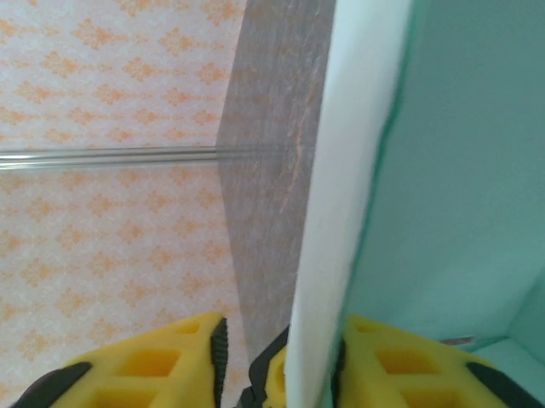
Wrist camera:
Input: The spot at [391, 338] and the spot at [94, 288]: how much farther off is the second one in centimetres? Round it.
Output: ~63 cm
Input: the depth at the spot at [321, 374] in centimetres? Round it.
Output: ~7 cm
Input: nearer the camera? the spot at [268, 70] or the spot at [155, 320]
Output: the spot at [268, 70]
